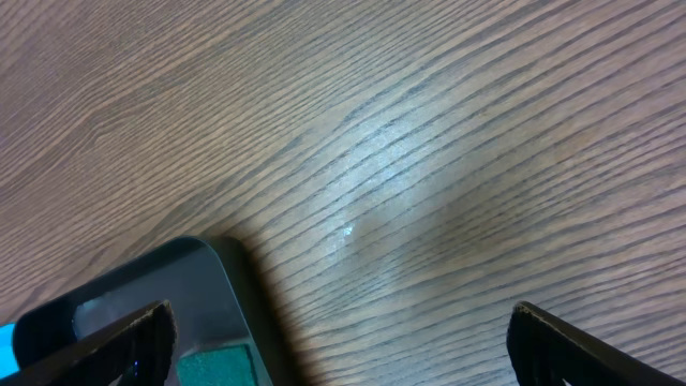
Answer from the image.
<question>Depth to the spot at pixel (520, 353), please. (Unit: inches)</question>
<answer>about 3.5 in</answer>
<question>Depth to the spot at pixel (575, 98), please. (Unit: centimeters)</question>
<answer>about 19.6 cm</answer>
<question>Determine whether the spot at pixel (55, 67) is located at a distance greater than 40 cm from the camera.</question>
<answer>no</answer>
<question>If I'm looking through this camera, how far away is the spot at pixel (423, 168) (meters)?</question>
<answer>about 0.217 m</answer>
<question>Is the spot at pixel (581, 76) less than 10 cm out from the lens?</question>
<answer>no</answer>
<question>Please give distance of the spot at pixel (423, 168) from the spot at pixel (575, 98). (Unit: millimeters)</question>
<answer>about 93 mm</answer>
